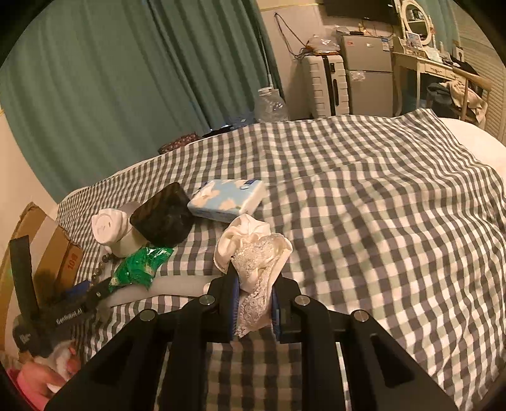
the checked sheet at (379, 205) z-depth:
14.9 cm
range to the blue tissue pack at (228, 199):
18.8 cm
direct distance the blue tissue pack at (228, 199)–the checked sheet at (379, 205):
14.4 cm
